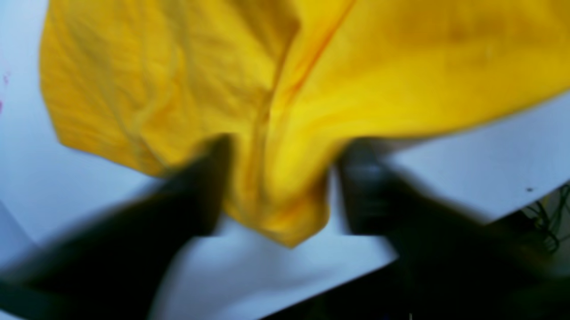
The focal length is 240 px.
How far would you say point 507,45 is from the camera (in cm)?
12.3

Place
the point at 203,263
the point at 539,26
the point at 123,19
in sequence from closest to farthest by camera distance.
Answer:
1. the point at 539,26
2. the point at 123,19
3. the point at 203,263

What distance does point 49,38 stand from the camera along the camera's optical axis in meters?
0.18

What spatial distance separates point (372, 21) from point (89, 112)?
0.723 feet

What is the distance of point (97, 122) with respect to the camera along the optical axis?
7.76 inches

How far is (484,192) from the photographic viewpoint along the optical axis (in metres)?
0.15

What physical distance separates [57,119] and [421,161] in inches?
11.39

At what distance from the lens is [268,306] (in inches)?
9.83

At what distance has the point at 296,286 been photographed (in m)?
0.23

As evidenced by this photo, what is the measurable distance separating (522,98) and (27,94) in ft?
1.27

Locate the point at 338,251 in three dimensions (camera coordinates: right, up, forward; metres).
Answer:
(0.040, -0.074, 0.201)

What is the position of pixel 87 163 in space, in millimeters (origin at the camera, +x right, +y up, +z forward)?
(-196, -1, 233)

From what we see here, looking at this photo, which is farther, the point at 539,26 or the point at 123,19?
the point at 123,19

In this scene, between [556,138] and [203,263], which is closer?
[556,138]

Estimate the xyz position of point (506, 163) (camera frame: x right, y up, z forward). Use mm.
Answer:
(132, 0, 146)

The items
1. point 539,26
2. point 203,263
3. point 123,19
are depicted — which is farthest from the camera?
point 203,263

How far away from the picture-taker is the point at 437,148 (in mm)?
155

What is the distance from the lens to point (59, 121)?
7.96 inches

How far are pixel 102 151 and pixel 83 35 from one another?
9.0 centimetres

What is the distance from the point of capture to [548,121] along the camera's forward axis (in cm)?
13.2

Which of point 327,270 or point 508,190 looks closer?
point 508,190

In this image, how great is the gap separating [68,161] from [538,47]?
371mm

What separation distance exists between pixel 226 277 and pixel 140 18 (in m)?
0.23
